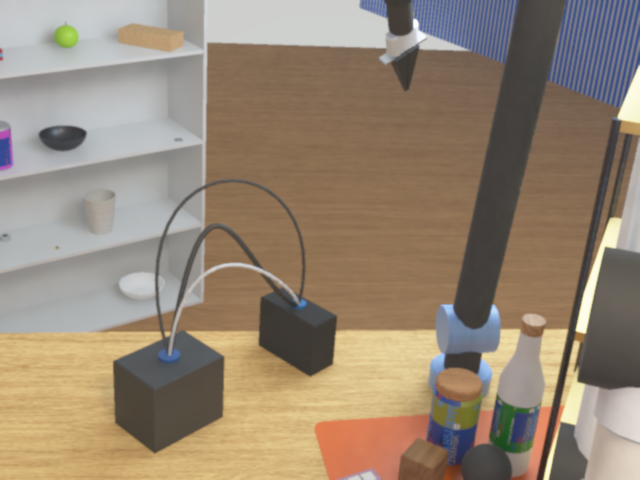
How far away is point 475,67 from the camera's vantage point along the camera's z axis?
535.2 centimetres

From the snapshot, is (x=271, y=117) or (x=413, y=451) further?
(x=271, y=117)

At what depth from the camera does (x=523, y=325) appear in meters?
1.243

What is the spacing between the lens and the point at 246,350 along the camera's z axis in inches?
61.36

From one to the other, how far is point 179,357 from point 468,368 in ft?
1.429

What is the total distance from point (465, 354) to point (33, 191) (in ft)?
5.327

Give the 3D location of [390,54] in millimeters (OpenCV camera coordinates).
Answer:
(124, -327, 1719)

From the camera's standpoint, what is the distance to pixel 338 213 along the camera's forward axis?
11.659 ft

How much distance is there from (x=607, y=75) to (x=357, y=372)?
378.7cm

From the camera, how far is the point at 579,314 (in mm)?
1131

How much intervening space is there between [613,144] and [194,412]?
67.0 centimetres

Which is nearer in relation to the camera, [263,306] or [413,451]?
[413,451]

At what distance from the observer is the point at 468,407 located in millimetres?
1285

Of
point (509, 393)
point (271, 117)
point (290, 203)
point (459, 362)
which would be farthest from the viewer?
point (271, 117)

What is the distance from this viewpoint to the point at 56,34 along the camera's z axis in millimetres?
2480

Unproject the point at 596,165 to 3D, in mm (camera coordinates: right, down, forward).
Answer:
(1178, -317, 4152)

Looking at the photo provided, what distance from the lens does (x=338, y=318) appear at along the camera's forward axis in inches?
114.10
